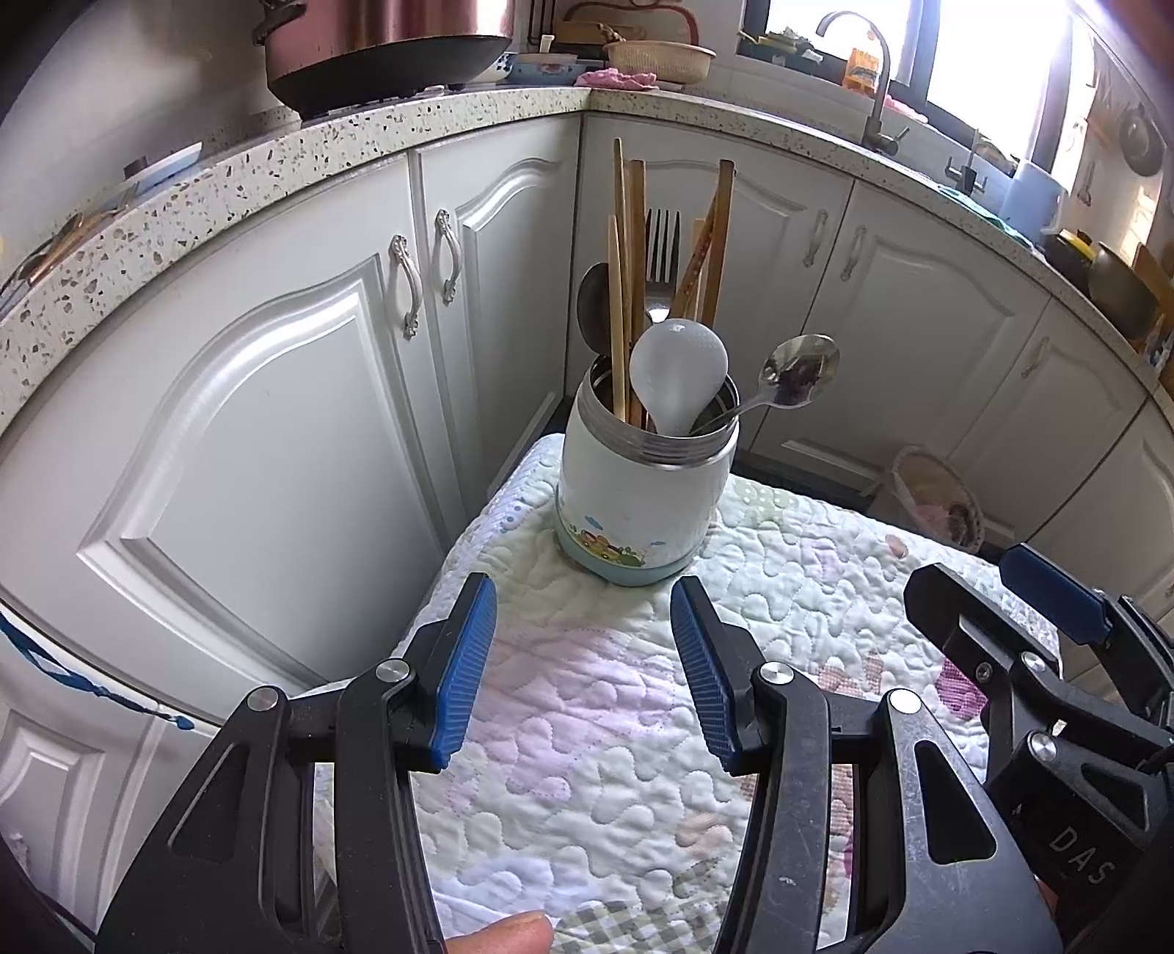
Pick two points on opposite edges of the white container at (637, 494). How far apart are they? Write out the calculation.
Real size ≈ 9.0 cm
Edges: (562, 452), (711, 510)
Size in the image = √((711 − 562)² + (510 − 452)²) = 160 px
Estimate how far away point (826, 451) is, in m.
0.92
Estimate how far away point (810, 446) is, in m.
0.92
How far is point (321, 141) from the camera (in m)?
0.19
